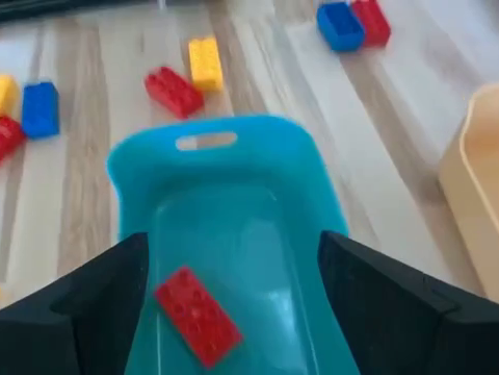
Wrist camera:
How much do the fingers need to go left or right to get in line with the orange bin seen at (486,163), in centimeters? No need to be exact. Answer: 24 cm to the right.
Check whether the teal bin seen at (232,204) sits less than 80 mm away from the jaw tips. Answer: No.
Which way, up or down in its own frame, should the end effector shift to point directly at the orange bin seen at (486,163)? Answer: Down.
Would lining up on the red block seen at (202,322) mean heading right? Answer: No.
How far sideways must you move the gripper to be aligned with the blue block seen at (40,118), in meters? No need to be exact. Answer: 0.18 m to the left.
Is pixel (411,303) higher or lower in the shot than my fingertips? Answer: Lower.
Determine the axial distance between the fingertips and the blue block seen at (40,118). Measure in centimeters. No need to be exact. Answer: Approximately 25 cm.
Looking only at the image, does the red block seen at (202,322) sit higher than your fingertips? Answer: No.
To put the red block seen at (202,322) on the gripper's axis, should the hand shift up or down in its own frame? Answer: Down.
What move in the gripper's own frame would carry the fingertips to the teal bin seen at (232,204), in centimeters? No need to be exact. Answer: 1 cm to the right; 6 cm down; 17 cm forward.
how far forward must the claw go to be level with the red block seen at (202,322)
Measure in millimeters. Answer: Approximately 89 mm.
